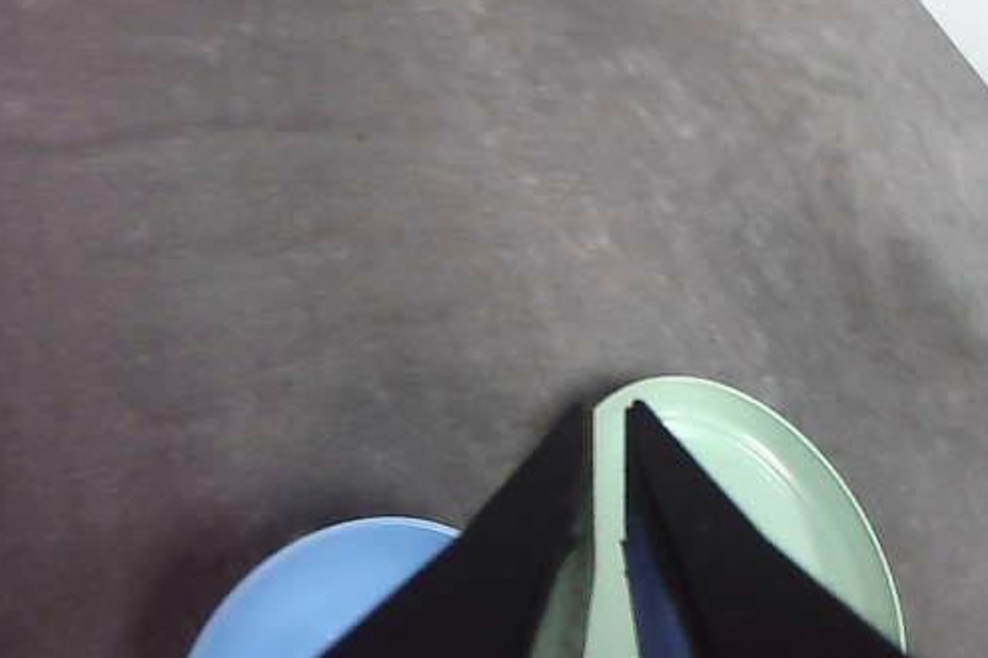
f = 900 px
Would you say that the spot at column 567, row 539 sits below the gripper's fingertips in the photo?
Yes
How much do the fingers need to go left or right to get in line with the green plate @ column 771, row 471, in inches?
Right: 3.4 in
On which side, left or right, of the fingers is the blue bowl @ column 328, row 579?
Left
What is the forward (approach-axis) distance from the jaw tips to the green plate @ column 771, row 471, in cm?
About 31.0 cm
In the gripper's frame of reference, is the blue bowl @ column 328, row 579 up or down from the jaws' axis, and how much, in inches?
Down: 6.5 in
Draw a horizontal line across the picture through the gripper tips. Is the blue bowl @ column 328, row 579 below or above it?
Below
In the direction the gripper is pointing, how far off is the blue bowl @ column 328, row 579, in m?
About 0.154 m
